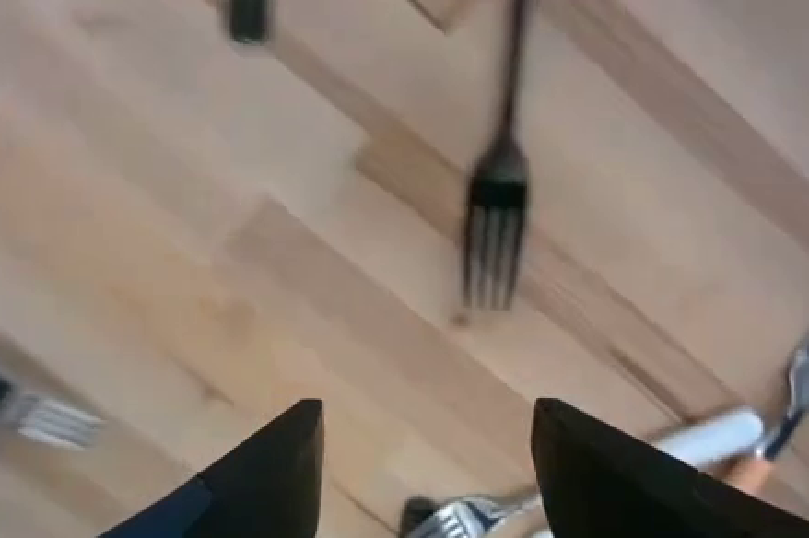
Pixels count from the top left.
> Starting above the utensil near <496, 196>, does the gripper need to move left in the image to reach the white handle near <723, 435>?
No
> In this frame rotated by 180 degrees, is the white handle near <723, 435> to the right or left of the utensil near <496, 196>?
Left
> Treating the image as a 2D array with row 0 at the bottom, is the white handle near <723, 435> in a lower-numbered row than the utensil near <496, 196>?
Yes
